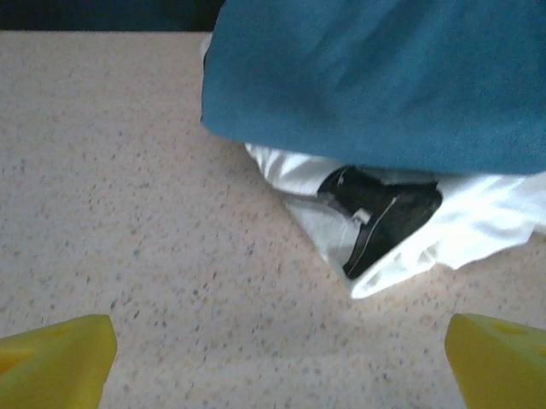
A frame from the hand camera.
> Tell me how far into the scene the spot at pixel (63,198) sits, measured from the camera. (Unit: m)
The camera is separated from the spot at pixel (63,198) by 0.246 meters.
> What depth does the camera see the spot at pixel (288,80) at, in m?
The range from the camera to the spot at pixel (288,80) is 0.190 meters.
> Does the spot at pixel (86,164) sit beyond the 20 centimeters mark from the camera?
yes
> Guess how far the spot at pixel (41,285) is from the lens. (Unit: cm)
In this image, the depth of the spot at pixel (41,285) is roughly 20.0 centimeters.
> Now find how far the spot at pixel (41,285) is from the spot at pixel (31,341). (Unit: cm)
Measured in 3D, the distance from the spot at pixel (31,341) to the spot at pixel (41,285) is 15.2 centimeters.
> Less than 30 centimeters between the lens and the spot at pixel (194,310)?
yes
